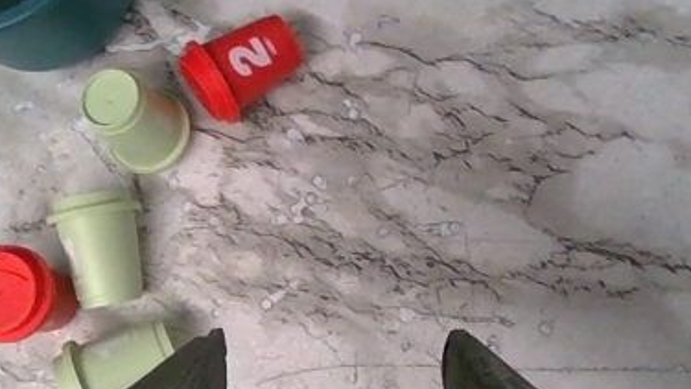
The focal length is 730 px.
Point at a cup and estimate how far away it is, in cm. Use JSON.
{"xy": [93, 222], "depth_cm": 27.5}
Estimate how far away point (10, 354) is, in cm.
30.4
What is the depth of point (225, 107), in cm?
28.5
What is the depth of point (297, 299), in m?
0.297
